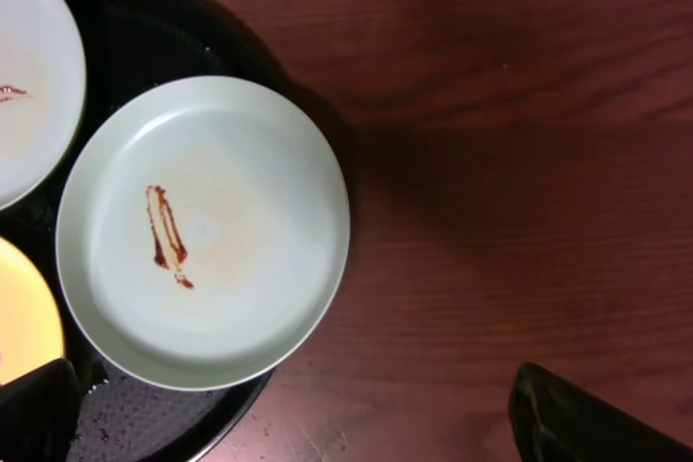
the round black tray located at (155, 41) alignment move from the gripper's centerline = Left by 93 mm, up by 72 mm.
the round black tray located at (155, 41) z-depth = 299 mm.
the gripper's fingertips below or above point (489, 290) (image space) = Below.
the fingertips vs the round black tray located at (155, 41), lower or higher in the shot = Lower.
